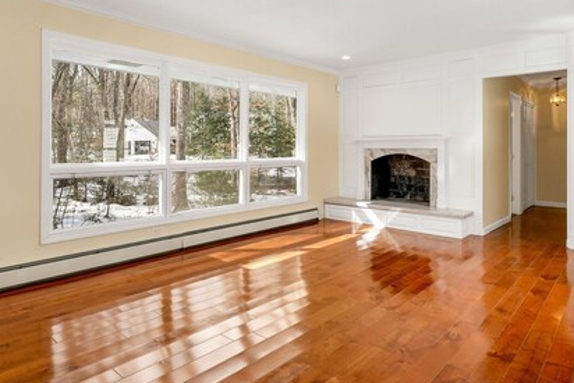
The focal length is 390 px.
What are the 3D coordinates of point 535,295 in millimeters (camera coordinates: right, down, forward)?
(2057, 845, 3446)

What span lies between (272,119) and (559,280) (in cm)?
396

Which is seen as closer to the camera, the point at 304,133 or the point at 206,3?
the point at 206,3

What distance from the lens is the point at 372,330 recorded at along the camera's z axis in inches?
109

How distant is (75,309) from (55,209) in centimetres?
111

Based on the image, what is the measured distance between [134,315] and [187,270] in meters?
1.05

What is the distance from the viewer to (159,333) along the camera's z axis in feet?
8.73

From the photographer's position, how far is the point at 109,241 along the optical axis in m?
4.00

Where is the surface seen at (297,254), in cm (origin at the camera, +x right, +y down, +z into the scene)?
(11, 71, 463)

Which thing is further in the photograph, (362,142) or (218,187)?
(362,142)

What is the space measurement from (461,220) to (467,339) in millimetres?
3046

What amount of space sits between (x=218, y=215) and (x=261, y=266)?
1.25m

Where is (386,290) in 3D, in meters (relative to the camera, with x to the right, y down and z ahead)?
(0.85, 0.83, 3.51)

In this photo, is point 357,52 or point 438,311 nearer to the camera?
point 438,311

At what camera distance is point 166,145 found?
4.44 metres

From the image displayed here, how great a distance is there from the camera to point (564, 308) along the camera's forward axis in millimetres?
3207

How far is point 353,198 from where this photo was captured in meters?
6.89

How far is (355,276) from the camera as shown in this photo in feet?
12.6

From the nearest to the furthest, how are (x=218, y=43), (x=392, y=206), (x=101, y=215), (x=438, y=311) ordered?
(x=438, y=311), (x=101, y=215), (x=218, y=43), (x=392, y=206)

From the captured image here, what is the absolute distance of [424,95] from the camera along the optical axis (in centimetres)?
596

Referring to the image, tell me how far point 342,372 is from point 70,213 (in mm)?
2929

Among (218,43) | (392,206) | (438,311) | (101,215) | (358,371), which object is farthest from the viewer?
(392,206)

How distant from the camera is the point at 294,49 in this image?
535 cm
